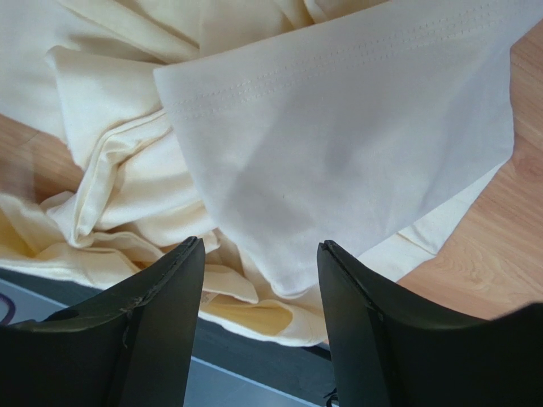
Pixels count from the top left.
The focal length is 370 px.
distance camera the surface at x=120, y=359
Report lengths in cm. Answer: 6.6
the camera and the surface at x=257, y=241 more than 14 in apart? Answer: no
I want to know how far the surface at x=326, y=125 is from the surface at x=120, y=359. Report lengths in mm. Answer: 121
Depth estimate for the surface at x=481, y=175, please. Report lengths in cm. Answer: 20.7
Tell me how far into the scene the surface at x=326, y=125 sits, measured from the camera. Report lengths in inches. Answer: 6.2
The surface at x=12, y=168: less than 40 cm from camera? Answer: yes
